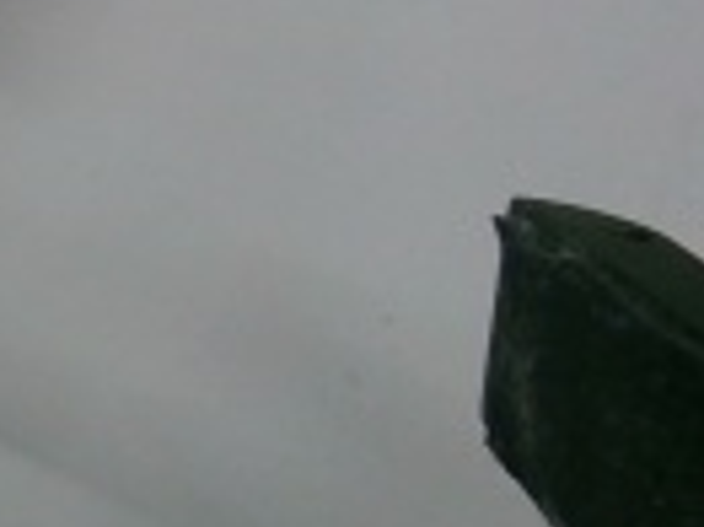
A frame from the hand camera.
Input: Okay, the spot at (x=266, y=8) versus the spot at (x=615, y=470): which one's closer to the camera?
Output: the spot at (x=615, y=470)
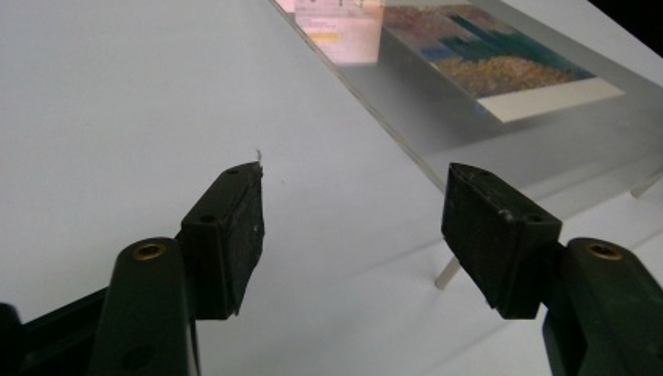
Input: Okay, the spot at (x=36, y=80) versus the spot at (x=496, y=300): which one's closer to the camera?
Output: the spot at (x=496, y=300)
